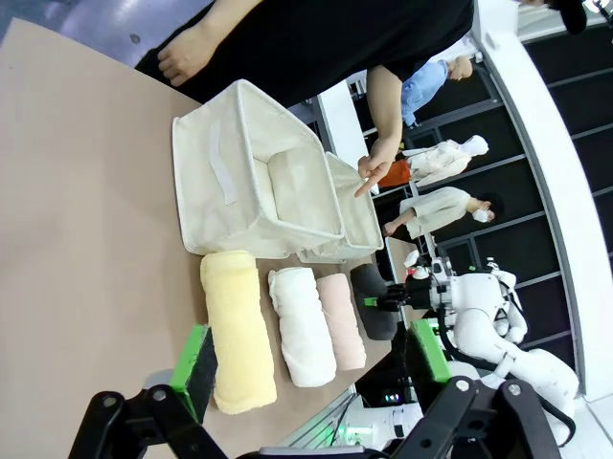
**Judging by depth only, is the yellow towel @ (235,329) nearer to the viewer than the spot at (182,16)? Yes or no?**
yes

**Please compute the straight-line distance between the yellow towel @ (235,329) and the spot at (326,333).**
approx. 21.8 cm

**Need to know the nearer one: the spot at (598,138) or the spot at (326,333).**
the spot at (326,333)

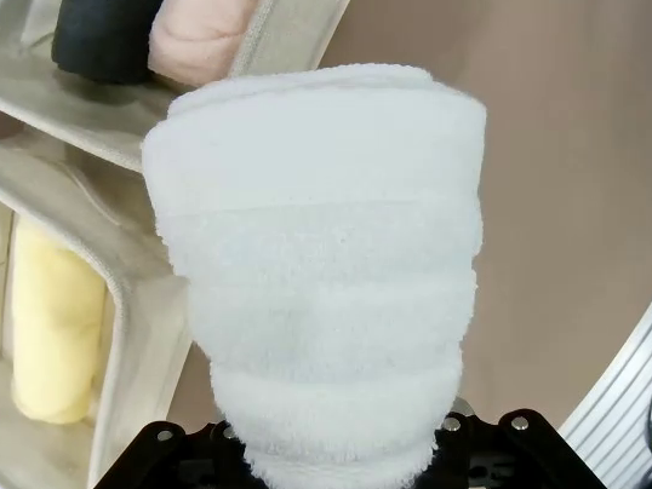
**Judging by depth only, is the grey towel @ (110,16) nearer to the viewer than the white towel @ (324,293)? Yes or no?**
no

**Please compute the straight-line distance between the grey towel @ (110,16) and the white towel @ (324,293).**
approx. 22.8 cm

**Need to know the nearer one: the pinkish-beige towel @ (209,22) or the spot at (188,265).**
the spot at (188,265)

